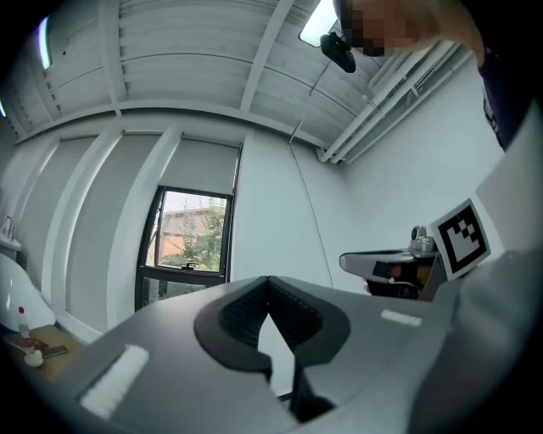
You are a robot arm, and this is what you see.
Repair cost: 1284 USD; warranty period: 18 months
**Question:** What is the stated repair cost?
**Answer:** The stated repair cost is 1284 USD.

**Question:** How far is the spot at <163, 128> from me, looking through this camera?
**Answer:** 1071 mm

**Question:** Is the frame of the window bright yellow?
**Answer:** No, the frame is dark.

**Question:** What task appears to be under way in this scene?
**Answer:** Unclear; possibly setting up or demonstrating a gripper.

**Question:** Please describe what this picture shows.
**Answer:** A wide-angle view past the dark jaws of a gripper shows a white room with a beamed ceiling, a dark-framed window, a black-and-white square marker at the right, and part of a person at the top.

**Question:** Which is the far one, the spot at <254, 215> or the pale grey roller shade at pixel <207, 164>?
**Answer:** the pale grey roller shade at pixel <207, 164>

